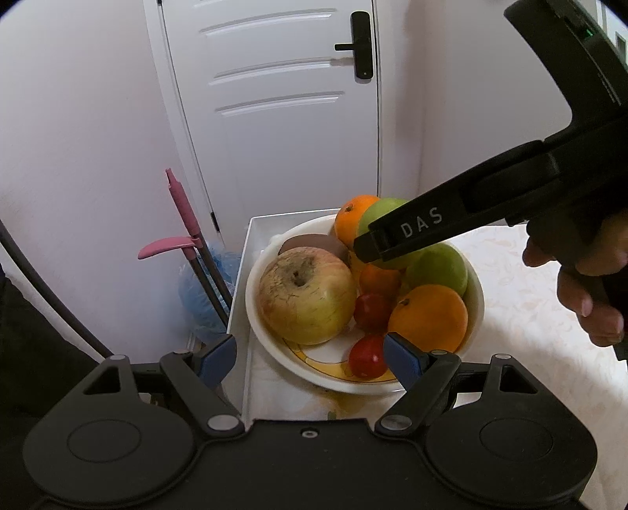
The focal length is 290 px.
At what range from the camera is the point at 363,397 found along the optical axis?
19.8 centimetres

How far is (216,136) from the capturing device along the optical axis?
1049mm

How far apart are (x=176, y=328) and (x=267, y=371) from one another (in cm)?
89.5

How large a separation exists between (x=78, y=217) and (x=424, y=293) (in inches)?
28.01

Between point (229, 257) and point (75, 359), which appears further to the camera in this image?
point (229, 257)

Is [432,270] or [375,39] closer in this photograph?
[432,270]

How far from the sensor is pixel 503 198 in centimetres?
8.2

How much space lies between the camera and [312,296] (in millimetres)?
192

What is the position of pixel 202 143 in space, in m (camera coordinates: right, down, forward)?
(-0.440, -0.526, 1.065)

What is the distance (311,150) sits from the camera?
3.674 ft

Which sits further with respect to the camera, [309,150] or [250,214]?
[250,214]

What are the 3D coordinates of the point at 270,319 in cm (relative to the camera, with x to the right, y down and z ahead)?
(-2.8, 3.4, 20.2)

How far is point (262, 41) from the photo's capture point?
802 millimetres

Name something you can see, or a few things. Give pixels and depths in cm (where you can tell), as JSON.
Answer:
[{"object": "large yellowish apple", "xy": [306, 295], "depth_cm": 19.2}, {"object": "green apple", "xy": [438, 269], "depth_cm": 21.5}, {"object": "white door", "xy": [283, 98], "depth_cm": 96.5}, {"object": "kiwi", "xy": [309, 242]}, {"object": "white bowl", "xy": [475, 302], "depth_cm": 21.2}]

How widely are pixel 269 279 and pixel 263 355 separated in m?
0.064

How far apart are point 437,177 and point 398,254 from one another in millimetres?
1082

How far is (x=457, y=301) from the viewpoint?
18.4 cm

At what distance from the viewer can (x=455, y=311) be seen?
0.179 m
